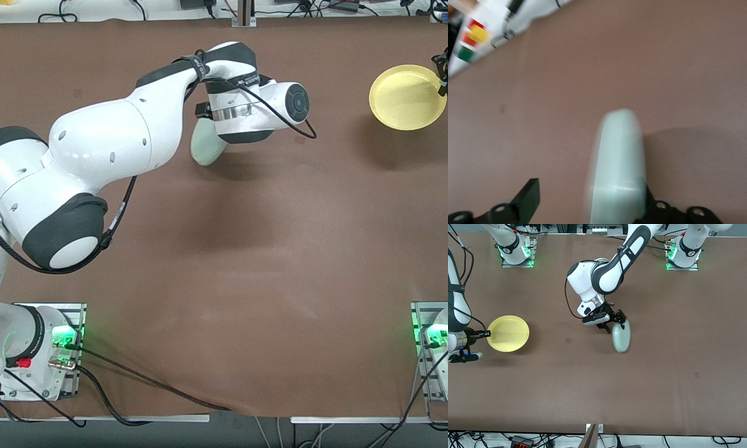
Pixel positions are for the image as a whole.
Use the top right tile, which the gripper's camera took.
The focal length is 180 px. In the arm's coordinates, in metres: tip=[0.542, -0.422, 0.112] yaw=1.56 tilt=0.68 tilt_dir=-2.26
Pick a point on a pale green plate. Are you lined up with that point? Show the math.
Pale green plate: at (618, 159)
Going straight down, the gripper lands at: (629, 178)
Gap right in the image ≈ -0.016 m
Gap up in the image ≈ 0.027 m
Image right, in the arm's axes = (cos(yaw), sin(yaw)) = (cos(1.56), sin(1.56)) = (0.011, 1.000)
Image up, in the arm's axes = (-sin(yaw), cos(yaw)) = (-1.000, 0.011)
Move = gap right * image right + gap up * image up = -0.016 * (0.011, 1.000) + 0.027 * (-1.000, 0.011) = (-0.027, -0.016) m
Goal = tip + move = (0.542, -0.422) + (-0.027, -0.016) = (0.515, -0.438) m
Length of the move = sqrt((-0.027)^2 + (-0.016)^2) = 0.031 m
Lined up (within 0.02 m)? 0.031 >= 0.02, so no
